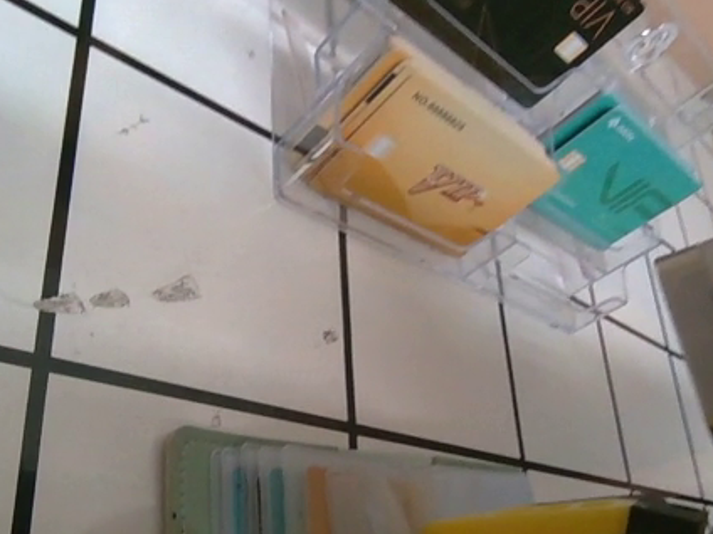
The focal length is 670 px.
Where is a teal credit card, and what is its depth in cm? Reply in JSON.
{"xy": [624, 177], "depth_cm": 29.1}
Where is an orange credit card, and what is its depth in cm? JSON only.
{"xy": [429, 160], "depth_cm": 23.1}
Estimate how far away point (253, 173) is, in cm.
22.0
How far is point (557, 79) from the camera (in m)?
0.257
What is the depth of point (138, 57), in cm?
20.0
